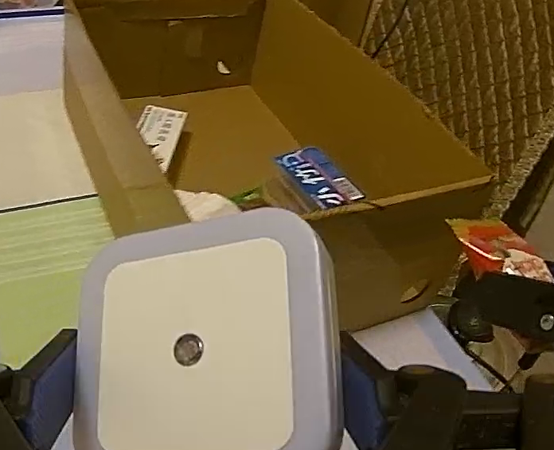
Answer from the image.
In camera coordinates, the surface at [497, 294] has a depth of 20 centimeters.
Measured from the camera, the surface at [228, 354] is 12 centimeters away.
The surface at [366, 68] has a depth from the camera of 47 centimeters.
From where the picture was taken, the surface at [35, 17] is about 69 centimeters away.
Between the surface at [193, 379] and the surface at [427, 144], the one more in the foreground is the surface at [193, 379].
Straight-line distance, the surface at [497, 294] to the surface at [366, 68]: 31 centimeters.
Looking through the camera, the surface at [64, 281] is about 41 centimeters away.
